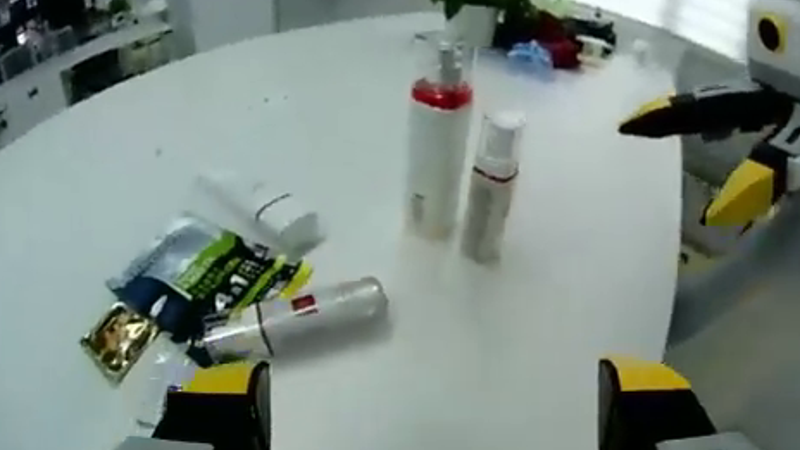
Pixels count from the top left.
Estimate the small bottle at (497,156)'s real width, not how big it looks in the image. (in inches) 1.2 inches.
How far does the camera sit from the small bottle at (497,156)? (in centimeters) 24.0 centimeters.
